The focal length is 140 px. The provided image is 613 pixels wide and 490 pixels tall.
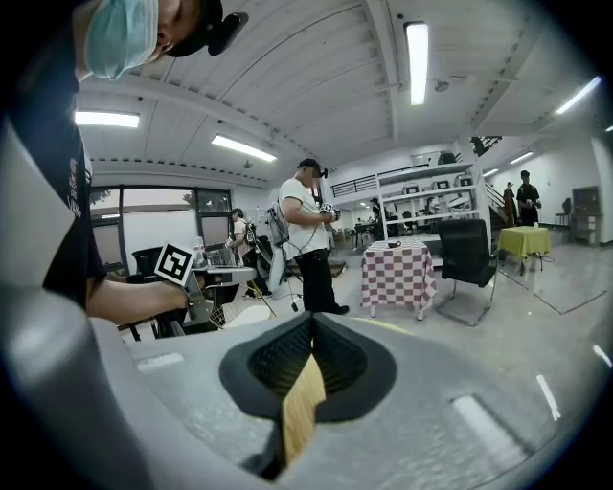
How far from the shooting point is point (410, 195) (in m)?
2.344

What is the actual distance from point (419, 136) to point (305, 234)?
12.662ft

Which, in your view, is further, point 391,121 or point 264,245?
point 264,245

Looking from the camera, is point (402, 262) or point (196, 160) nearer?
point (402, 262)

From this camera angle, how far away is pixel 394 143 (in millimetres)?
2712

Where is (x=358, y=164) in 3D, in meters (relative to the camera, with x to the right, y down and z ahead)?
(2.770, -4.366, 7.565)

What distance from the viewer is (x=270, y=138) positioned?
2.172 metres

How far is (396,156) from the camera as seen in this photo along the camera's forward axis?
21.272ft

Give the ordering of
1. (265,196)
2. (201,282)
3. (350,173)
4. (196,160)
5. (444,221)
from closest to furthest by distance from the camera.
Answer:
(201,282) → (444,221) → (196,160) → (265,196) → (350,173)

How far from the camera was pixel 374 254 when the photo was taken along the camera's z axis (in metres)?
1.362

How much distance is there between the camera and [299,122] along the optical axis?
210.5 cm

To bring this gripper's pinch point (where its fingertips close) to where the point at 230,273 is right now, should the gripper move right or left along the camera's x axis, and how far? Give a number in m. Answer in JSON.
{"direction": "left", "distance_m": 0.155}

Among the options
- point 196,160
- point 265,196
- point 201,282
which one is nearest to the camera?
point 201,282

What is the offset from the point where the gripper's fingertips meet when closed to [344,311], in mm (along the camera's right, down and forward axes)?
(426, 843, 1559)

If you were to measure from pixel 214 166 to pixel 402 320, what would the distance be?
447.4cm

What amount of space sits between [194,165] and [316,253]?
3442mm

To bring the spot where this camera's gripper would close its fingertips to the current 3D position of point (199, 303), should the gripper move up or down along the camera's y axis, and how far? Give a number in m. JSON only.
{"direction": "down", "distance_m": 0.074}

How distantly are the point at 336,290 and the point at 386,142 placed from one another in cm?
350.3

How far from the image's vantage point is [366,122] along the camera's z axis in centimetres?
225.3

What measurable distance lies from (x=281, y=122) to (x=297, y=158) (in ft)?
4.551

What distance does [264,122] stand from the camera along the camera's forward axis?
1959 millimetres

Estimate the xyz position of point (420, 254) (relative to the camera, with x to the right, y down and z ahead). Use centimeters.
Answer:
(100.1, 13.2, 112.4)

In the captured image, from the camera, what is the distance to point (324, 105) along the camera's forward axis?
1.793 metres

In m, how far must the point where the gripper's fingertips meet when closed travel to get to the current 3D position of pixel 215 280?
0.233

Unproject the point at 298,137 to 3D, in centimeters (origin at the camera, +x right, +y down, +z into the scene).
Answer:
(-24.8, -206.7, 255.4)

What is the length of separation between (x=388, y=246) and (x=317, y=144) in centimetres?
276.4

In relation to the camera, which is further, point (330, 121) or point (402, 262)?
point (330, 121)
